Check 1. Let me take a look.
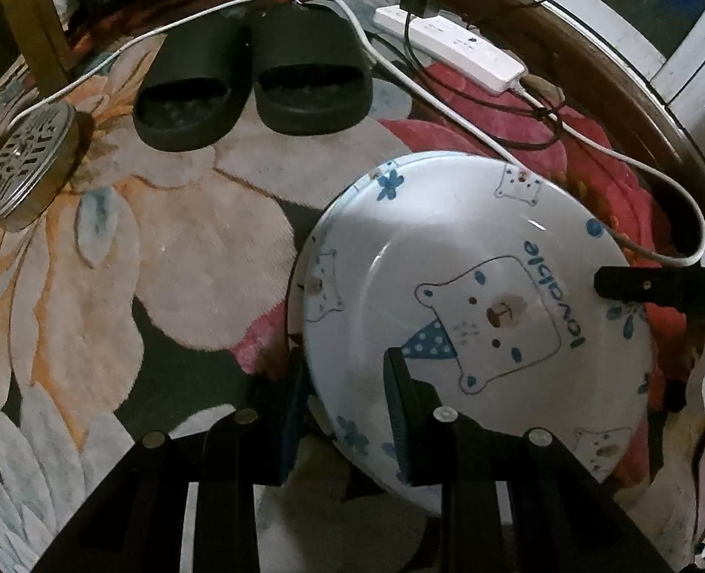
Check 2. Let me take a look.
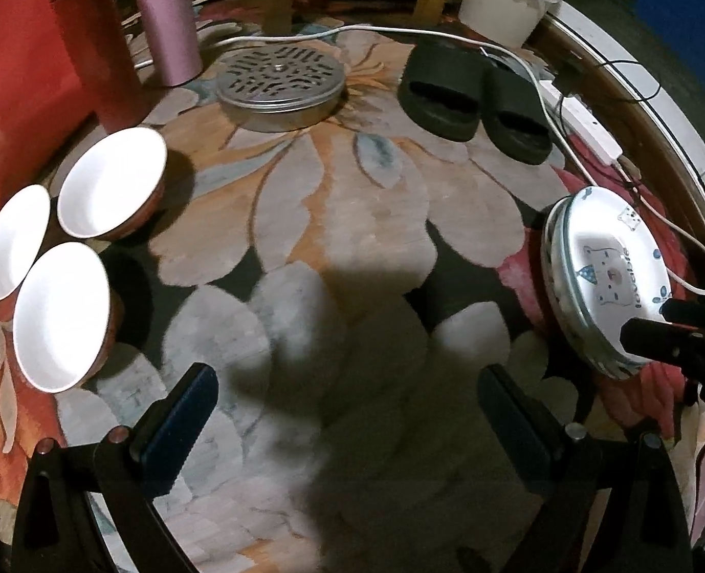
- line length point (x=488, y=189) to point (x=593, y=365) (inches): 7.9
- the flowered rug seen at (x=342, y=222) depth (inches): 9.9
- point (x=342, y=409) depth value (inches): 7.9
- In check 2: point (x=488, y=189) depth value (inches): 11.4
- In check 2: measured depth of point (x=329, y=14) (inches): 15.7
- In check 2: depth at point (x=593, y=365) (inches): 8.1
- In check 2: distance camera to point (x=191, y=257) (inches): 8.8
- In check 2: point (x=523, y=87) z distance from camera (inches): 11.9
